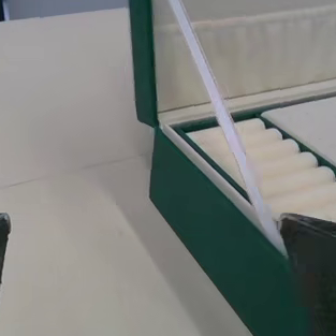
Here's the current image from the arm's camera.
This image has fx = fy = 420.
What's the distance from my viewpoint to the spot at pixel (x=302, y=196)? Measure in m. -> 0.225
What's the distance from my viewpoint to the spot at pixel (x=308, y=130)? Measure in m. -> 0.278
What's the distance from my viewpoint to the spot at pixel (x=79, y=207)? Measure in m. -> 0.291
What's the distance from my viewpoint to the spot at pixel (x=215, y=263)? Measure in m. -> 0.238
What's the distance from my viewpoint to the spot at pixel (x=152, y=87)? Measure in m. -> 0.264
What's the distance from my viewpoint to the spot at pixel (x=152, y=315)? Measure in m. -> 0.225
